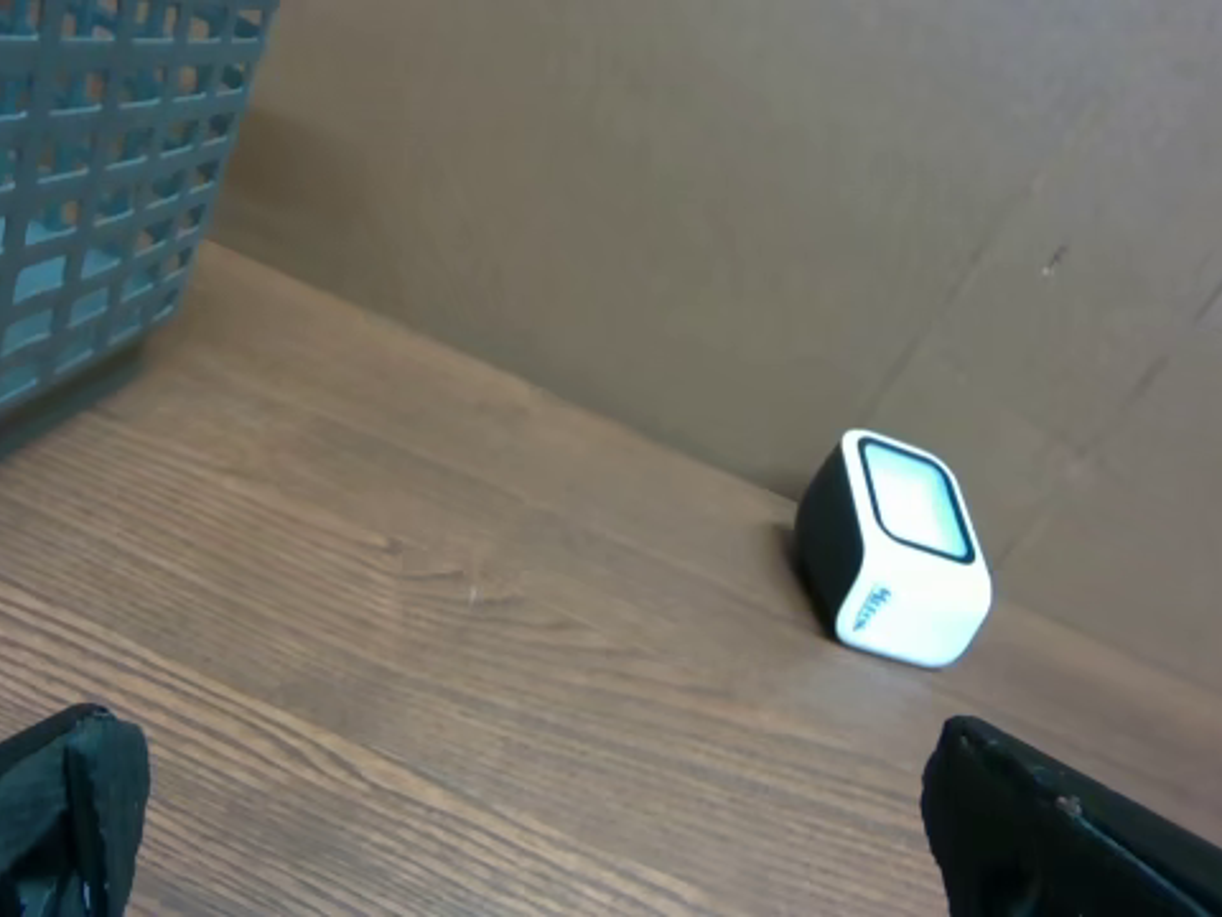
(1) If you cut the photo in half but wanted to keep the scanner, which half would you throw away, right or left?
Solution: left
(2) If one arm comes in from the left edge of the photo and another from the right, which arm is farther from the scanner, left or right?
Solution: left
